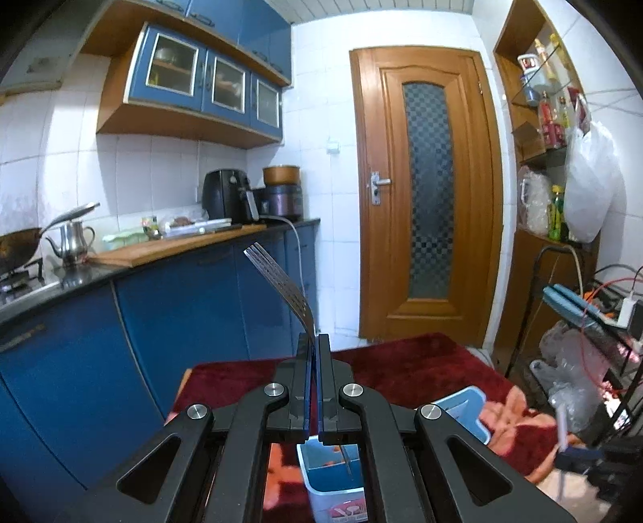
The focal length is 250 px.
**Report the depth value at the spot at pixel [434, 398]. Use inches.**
~12.7 in.

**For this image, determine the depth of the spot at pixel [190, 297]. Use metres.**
~0.665 m.

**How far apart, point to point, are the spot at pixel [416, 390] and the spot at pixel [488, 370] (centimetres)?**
~15.9 cm.

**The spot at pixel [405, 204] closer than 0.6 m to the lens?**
No.

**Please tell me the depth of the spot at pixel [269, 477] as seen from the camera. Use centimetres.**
~21.3 cm.

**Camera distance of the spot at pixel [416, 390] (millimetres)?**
~348 mm.

